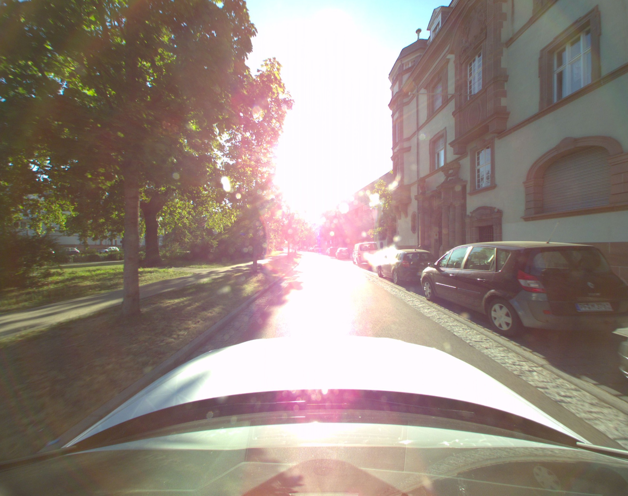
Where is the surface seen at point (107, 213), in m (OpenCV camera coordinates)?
(-8.31, -1.28, 9.26)

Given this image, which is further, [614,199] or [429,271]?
[614,199]

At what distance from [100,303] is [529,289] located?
29.0ft

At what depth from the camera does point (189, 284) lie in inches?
342

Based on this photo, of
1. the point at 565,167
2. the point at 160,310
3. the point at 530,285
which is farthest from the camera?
the point at 565,167

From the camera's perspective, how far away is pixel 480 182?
42.9ft

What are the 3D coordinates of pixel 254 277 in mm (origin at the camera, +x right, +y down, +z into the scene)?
(-2868, 1369, 10509)

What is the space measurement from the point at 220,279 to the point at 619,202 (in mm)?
13840

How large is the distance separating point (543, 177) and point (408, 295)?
8.25m

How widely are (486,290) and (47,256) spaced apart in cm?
1146

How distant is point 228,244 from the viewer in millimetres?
22112

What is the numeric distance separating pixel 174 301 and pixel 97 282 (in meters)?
4.84

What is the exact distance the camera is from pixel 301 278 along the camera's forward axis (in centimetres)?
1136

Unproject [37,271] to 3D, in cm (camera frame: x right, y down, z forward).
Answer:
(-819, 71, 684)

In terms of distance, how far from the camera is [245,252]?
2745cm

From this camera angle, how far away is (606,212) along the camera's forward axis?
298 inches

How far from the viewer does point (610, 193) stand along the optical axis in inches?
294

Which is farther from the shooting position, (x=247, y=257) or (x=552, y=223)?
(x=247, y=257)

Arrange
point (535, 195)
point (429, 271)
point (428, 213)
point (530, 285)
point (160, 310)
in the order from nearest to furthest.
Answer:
point (530, 285)
point (160, 310)
point (429, 271)
point (535, 195)
point (428, 213)

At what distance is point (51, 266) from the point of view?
745cm

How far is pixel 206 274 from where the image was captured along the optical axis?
12.0 m

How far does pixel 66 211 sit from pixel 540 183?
27739mm

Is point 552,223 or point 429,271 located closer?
point 429,271
